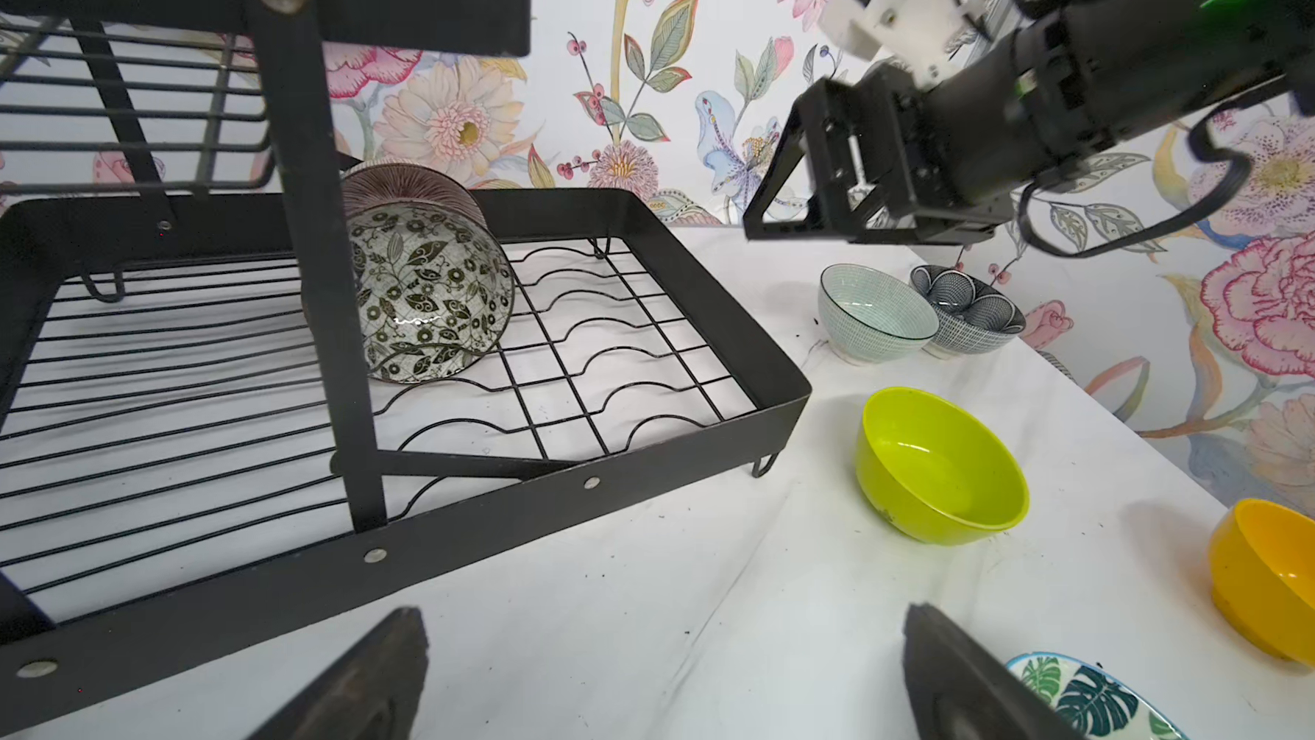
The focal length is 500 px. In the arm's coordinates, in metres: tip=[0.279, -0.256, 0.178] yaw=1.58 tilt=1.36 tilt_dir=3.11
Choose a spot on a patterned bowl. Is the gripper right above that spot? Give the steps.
Patterned bowl: at (434, 277)
Going straight down, the gripper lands: below the image
Offset right in the image ≈ -0.139 m
Offset up in the image ≈ 0.267 m
Image right, in the arm's axes = (cos(yaw), sin(yaw)) = (cos(1.58), sin(1.58)) = (-0.009, 1.000)
Image up, in the arm's axes = (-sin(yaw), cos(yaw)) = (-1.000, -0.009)
Move = offset right × image right + offset up × image up = -0.139 × (-0.009, 1.000) + 0.267 × (-1.000, -0.009) = (-0.266, -0.141) m
Target = tip + move = (0.279, -0.256) + (-0.266, -0.141) = (0.013, -0.397) m
Distance to move = √((-0.266)² + (-0.141)²) = 0.301 m
Lined up (within 0.02 m)? 0.301 ≥ 0.02, so no
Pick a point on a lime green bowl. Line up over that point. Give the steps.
Lime green bowl: at (940, 473)
Going straight down, the gripper lands: below the image
Offset right in the image ≈ 0.252 m
Offset up in the image ≈ 0.199 m
Image right, in the arm's axes = (cos(yaw), sin(yaw)) = (cos(1.58), sin(1.58)) = (-0.009, 1.000)
Image up, in the arm's axes = (-sin(yaw), cos(yaw)) = (-1.000, -0.009)
Move = offset right × image right + offset up × image up = 0.252 × (-0.009, 1.000) + 0.199 × (-1.000, -0.009) = (-0.201, 0.250) m
Target = tip + move = (0.279, -0.256) + (-0.201, 0.250) = (0.078, -0.006) m
Distance to move = √((-0.201)² + 0.250²) = 0.321 m
Lined up already (within 0.02 m)? 0.321 ≥ 0.02, so no
